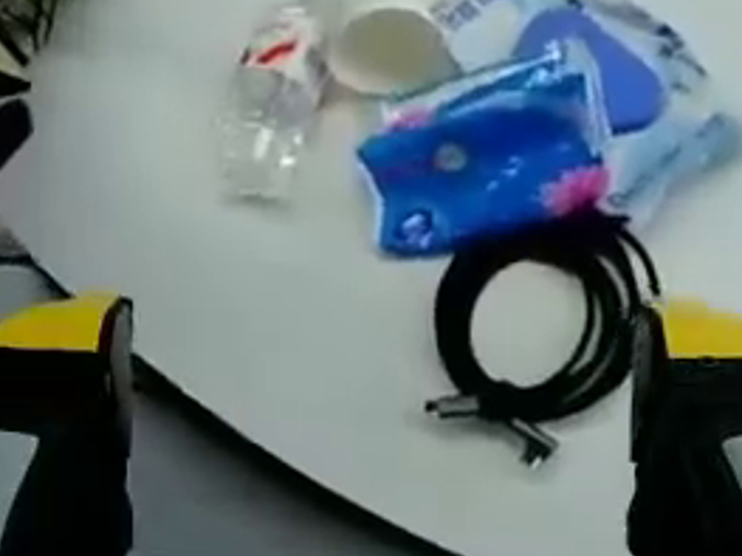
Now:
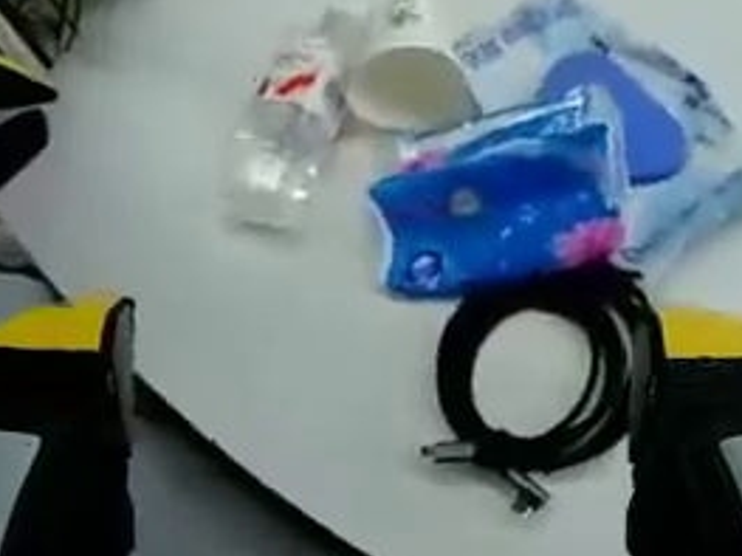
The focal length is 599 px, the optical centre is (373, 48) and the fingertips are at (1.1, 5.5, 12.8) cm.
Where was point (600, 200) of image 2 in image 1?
[584, 148]
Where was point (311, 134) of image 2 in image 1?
[294, 102]
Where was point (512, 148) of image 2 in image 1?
[494, 102]
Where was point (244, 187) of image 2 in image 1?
[231, 160]
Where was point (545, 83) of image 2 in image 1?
[522, 40]
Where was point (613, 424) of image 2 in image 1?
[614, 368]
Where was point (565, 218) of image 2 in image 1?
[551, 168]
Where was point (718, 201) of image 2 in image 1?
[699, 145]
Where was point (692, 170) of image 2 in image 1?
[671, 117]
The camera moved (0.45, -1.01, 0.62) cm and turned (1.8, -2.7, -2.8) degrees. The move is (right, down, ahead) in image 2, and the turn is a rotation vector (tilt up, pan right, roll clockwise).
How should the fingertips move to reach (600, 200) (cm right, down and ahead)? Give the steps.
In image 1: (584, 148)
Lens distortion: too large to triangulate
Depth ≈ 27.9 cm
Right of the camera ≈ 11.4 cm
Down from the camera ≈ 7.6 cm
From the fingertips = (right, down, depth) - fingertips = (11.4, 7.6, 27.9) - (1.1, 5.5, 12.8) = (10.3, 2.1, 15.1) cm
Between the fingers? no
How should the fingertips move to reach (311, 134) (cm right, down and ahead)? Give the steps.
In image 1: (294, 102)
Lens distortion: small
With the camera's turn undone = (294, 102) rotated by (-1.8, 2.7, 2.8) degrees = (319, 117)
Disparity in y = 117 - 134 = -17 px
Pixels from centre = 117 - 48 = 69 px
Depth = (focal length · move down - pixels from centre · move ahead) / disparity = (599 · (-1.01) - 69 · 0.62) / (-17) = (-604.99 - 42.78) / (-17) = -647.77 / (-17) = 38.1 cm
Right of the camera = (x - centre x) · depth / focal length = (311 - 373) · 38.1 / 599 = -3.9 cm
Down from the camera = (y - centre y) · depth / focal length = (134 - 48) · 38.1 / 599 = 5.5 cm
From the fingertips = (right, down, depth) - fingertips = (-3.9, 5.5, 38.1) - (1.1, 5.5, 12.8) = (-5.0, 0.0, 25.3) cm
Between the fingers? no
